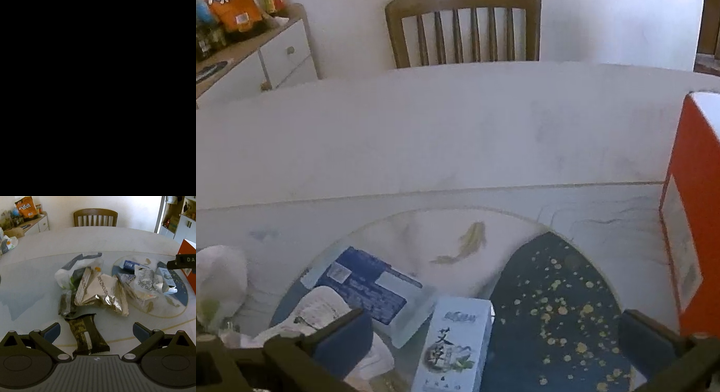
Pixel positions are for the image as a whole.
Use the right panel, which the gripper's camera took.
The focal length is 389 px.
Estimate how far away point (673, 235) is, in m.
0.260
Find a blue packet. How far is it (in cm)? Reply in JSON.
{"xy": [365, 283], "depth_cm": 25.0}
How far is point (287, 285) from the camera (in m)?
0.268
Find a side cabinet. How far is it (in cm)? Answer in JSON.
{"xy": [261, 60], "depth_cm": 80.9}
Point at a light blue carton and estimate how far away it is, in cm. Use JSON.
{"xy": [451, 359], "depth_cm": 19.0}
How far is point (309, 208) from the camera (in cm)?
33.2
